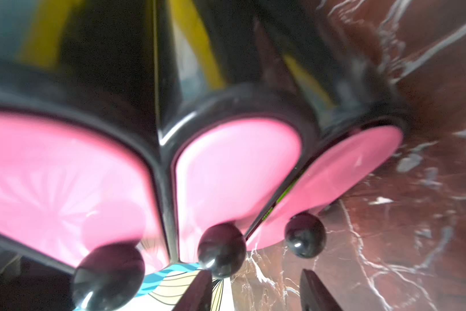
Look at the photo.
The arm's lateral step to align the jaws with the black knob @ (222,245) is 0.02 meters left.
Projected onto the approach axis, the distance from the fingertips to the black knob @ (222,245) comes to 0.02 meters.
